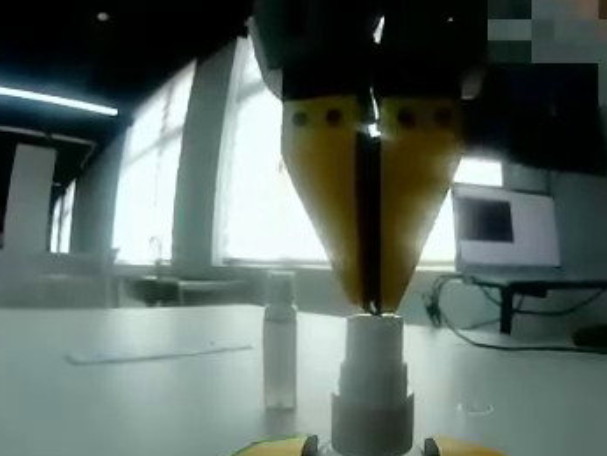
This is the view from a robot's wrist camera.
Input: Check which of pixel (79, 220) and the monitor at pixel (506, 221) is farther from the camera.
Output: Pixel (79, 220).
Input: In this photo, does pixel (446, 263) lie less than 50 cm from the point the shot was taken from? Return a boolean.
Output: False
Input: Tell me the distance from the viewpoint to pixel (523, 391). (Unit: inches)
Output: 12.0 in.
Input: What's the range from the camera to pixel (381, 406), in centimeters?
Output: 8.2 cm.
